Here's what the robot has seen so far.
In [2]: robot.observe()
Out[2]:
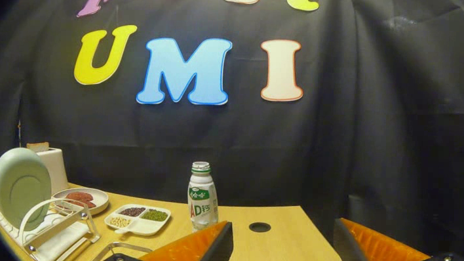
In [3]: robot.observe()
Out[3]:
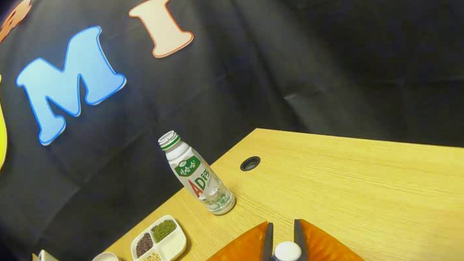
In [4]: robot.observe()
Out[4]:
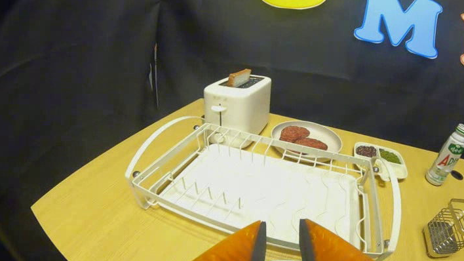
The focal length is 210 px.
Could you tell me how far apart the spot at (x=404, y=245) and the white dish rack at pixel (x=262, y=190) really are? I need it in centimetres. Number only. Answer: 29
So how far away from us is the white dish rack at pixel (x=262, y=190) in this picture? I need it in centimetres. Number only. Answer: 39
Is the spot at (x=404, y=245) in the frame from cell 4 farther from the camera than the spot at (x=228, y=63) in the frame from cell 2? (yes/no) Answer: No
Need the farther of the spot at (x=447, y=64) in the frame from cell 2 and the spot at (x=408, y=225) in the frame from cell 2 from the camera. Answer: spot at (x=408, y=225) in the frame from cell 2
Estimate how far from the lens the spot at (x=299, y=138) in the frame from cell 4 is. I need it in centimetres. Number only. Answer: 57
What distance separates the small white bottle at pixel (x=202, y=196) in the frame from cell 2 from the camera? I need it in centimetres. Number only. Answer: 40
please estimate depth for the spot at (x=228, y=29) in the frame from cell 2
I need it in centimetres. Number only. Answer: 81
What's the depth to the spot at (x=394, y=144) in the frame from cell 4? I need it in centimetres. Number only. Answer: 57
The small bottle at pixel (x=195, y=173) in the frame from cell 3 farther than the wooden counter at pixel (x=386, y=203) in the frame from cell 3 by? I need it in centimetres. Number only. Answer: 14
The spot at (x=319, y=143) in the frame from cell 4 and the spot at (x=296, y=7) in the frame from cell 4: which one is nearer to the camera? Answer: spot at (x=319, y=143) in the frame from cell 4
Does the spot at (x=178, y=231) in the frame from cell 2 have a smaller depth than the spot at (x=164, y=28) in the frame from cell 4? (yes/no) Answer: Yes
